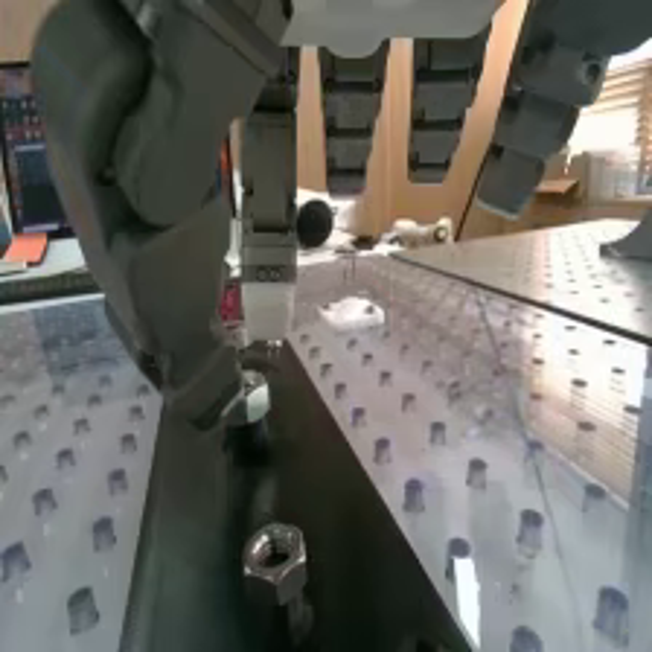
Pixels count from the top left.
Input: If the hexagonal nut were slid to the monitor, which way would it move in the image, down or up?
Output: up
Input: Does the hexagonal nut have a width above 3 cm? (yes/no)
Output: no
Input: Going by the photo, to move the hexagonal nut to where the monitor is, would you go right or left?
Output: left
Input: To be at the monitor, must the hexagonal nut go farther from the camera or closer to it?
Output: farther
